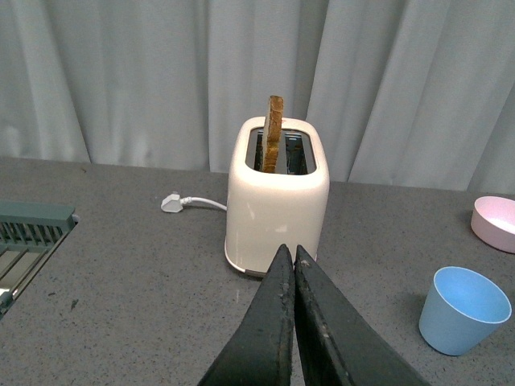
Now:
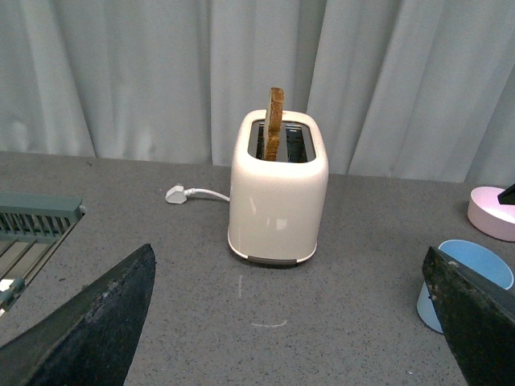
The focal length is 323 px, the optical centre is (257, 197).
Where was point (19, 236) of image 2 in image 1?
[10, 245]
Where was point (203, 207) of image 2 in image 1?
[200, 216]
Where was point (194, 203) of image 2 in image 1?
[190, 211]
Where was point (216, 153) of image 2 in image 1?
[214, 160]
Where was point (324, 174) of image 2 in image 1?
[325, 187]
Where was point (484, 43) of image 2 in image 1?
[488, 50]
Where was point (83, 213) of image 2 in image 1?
[76, 222]
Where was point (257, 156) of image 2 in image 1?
[256, 166]
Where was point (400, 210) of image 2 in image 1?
[402, 219]
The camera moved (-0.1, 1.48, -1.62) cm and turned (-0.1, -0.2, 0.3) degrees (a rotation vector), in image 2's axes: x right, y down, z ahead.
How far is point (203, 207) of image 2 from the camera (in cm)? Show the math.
In image 1: (200, 216)
Lens distortion: small
With the camera's turn undone = (200, 216) rotated by (0.1, 0.2, -0.3) degrees = (201, 216)
Disparity in y = 216 - 207 = 9 px, too small to triangulate
Depth by eye ≈ 58.8 cm
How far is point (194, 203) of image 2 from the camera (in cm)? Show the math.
In image 1: (190, 211)
Lens distortion: small
With the camera's turn undone = (190, 211) rotated by (0.1, 0.2, -0.3) degrees = (191, 211)
Disparity in y = 211 - 203 = 8 px, too small to triangulate
Depth by eye ≈ 60.1 cm
